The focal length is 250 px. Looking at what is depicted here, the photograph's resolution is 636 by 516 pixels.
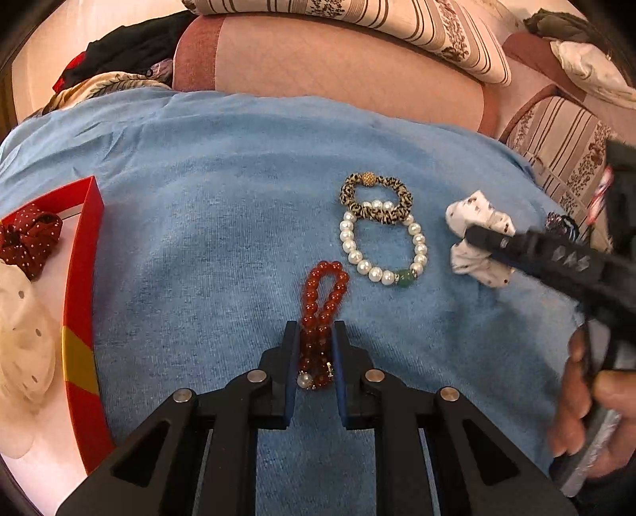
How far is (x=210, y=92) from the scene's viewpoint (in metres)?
0.321

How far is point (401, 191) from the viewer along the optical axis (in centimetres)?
18.3

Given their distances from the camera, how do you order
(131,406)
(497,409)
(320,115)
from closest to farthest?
(131,406)
(497,409)
(320,115)

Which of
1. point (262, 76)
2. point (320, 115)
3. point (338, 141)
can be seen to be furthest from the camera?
point (262, 76)

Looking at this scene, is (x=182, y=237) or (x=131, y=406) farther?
(x=182, y=237)

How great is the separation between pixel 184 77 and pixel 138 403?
52.4 centimetres

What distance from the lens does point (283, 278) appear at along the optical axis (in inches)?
5.51

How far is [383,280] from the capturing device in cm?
15.2

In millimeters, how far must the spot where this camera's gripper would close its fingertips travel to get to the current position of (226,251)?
69

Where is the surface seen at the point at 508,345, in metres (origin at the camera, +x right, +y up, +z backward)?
(0.152, -0.063, -0.142)

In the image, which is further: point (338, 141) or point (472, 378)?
point (338, 141)

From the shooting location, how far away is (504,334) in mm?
148

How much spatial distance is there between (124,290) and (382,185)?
212mm

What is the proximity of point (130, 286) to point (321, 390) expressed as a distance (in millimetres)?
118

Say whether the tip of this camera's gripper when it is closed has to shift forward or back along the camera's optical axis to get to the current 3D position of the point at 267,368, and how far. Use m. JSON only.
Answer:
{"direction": "back", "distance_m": 0.048}

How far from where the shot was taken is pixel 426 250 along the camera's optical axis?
168mm

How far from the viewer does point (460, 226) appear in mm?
173

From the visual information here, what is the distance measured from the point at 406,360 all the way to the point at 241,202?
145 mm

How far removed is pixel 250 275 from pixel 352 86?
0.446 meters

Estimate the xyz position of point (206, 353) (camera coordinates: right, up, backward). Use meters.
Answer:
(-0.053, -0.042, -0.105)

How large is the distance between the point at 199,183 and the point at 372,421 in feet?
0.589

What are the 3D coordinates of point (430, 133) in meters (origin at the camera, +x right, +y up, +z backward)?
(0.215, 0.250, -0.374)

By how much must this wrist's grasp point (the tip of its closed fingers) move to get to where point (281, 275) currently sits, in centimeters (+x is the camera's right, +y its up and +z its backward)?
(-2.0, 2.9, -1.1)

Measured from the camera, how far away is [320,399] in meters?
0.105

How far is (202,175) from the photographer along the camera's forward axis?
0.543 feet

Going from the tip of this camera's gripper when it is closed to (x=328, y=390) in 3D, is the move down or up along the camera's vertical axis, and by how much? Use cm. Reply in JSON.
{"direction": "down", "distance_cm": 2.6}

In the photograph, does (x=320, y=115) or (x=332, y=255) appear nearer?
(x=332, y=255)
